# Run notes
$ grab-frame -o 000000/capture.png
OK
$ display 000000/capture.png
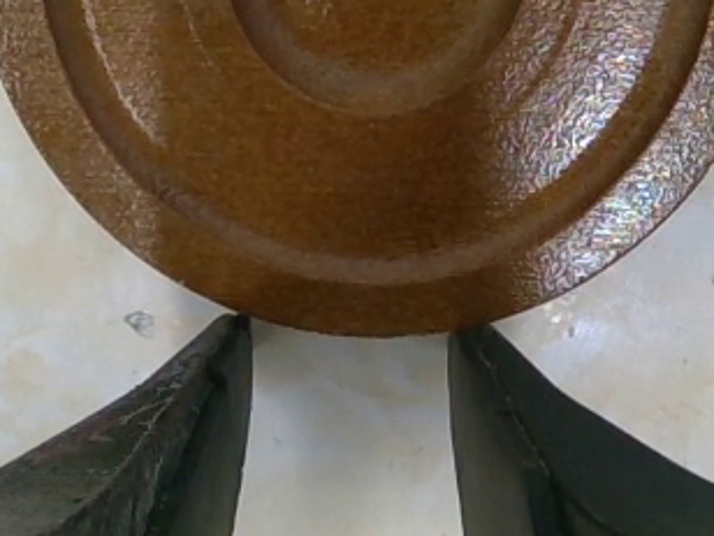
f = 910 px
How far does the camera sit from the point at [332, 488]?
16.3 cm
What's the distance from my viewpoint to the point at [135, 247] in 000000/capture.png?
13.6 cm
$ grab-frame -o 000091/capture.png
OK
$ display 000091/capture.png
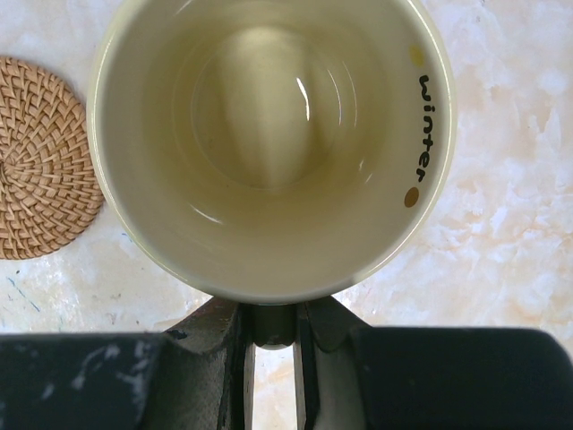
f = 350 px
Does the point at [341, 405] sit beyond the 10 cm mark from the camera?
No
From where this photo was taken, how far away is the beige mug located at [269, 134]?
15.1 cm
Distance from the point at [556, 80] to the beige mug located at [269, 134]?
16.6 cm
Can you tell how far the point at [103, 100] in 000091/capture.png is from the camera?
8.0 cm
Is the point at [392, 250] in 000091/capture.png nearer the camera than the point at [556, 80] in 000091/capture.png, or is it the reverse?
The point at [392, 250] in 000091/capture.png
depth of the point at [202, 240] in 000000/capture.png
13.5 cm
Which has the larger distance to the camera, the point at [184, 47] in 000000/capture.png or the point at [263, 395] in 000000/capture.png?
The point at [263, 395] in 000000/capture.png
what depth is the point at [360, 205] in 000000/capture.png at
13.3 cm
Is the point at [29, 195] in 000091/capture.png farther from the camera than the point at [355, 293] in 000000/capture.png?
Yes
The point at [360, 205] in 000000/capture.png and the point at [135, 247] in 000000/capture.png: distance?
3.4 cm
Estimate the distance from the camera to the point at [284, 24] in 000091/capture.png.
12.9 cm
